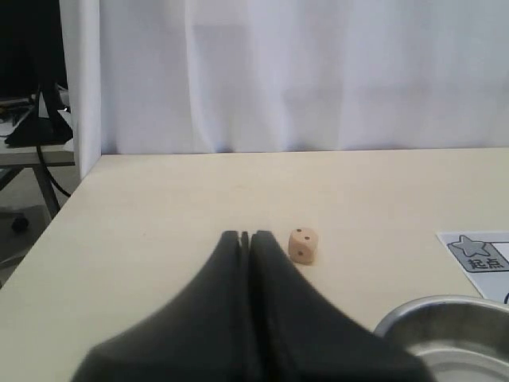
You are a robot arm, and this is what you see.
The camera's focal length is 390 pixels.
How far does the camera sit from the die? Give it in cm. Roughly is fine. Number only. 42
How wide is the die from the gripper's point of view? Give it in cm. Roughly is fine. Number only. 3
